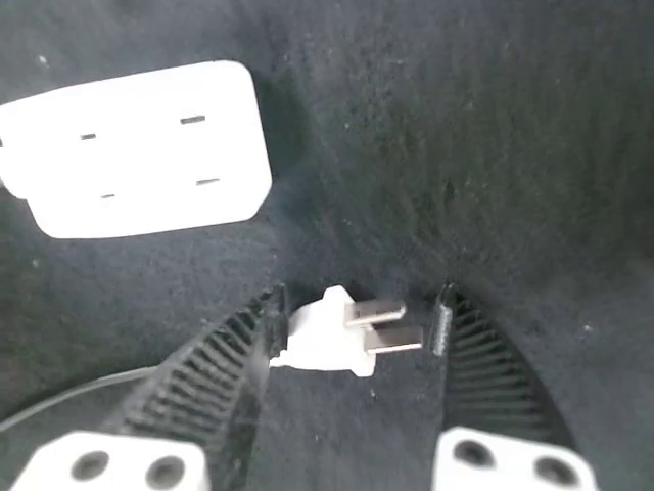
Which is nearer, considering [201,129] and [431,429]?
[201,129]

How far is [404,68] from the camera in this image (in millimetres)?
97

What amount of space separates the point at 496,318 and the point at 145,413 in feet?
0.28

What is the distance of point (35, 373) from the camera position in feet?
0.47

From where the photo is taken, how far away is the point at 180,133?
88 mm

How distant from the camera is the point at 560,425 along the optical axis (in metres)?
0.08

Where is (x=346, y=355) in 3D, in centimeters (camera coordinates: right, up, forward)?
(0.6, -2.8, 11.2)

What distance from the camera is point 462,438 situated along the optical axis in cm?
7.8

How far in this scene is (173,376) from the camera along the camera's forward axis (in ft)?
0.30

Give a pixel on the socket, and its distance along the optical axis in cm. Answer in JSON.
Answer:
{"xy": [134, 148], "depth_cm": 9.0}

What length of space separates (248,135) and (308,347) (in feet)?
0.18

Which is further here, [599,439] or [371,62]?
[599,439]

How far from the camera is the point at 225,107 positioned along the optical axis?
8.7cm

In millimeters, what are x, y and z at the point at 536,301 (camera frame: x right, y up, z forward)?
(54, -16, 117)

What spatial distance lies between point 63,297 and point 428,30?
0.380 feet

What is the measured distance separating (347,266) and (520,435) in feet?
0.18

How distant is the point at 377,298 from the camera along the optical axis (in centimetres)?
12.0

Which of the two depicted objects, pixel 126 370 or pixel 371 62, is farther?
pixel 126 370
